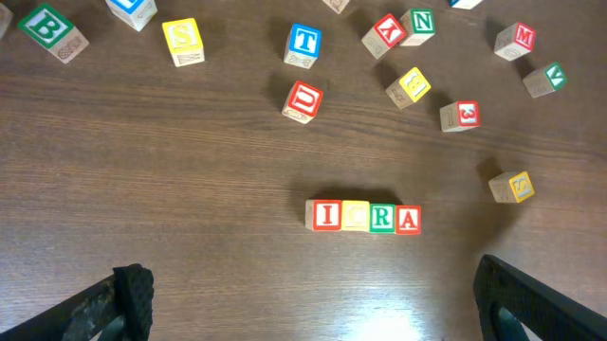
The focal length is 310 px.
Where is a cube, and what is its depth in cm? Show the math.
Location: (386, 33)
Edges: (375, 25), (392, 46)
Apparent span = √((392 - 375)² + (46 - 25)²) = 27 px
Real span ≈ 3.0 cm
Depth = focal length × real span / apparent span = 310 × 3.0 / 27 = 34.4 cm
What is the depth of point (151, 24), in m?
0.308
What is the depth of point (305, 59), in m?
0.325
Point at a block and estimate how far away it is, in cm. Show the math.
Location: (45, 25)
Edges: (42, 47), (66, 18)
Apparent span = √((66 - 42)² + (47 - 18)²) = 38 px
Real span ≈ 3.1 cm
Depth = focal length × real span / apparent span = 310 × 3.1 / 38 = 25.3 cm
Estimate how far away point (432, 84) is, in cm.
38.7
